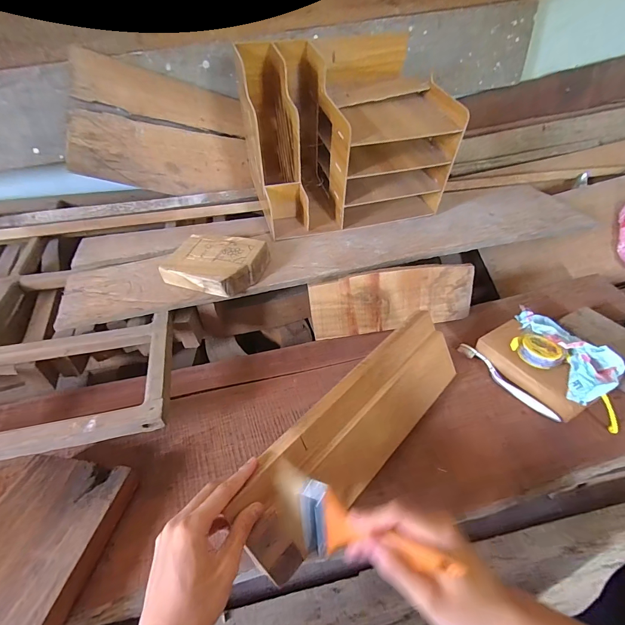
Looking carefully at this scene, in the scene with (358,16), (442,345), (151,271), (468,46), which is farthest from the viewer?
(468,46)

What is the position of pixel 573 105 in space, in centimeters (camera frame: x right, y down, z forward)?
(80.6, -63.8, 103.1)

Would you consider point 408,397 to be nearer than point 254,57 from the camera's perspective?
Yes

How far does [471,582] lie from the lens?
0.925 ft

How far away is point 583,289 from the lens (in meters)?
0.709

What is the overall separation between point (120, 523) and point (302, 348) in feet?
1.212

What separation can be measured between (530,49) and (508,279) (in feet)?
2.203

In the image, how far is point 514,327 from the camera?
0.584m

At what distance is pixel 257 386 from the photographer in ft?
1.928

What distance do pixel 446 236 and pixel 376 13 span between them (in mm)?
580

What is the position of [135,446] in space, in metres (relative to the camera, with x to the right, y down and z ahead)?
(-0.267, 0.203, 0.506)

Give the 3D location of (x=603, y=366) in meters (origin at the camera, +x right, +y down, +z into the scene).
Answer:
(0.442, 0.082, 0.509)

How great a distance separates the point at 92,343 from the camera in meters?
0.542

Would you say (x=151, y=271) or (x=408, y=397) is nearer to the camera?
(x=408, y=397)

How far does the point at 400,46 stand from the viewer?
2.426 ft

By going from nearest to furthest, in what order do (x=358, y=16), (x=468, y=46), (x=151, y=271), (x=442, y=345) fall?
(x=442, y=345) → (x=151, y=271) → (x=358, y=16) → (x=468, y=46)

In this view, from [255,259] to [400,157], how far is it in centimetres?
36.9

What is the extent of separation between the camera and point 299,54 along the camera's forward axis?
0.688 metres

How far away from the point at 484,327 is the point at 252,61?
2.292 ft

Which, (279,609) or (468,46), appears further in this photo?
(468,46)

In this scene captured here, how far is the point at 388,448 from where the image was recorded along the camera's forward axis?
45.8cm

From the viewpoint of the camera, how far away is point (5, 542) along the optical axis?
0.383 m
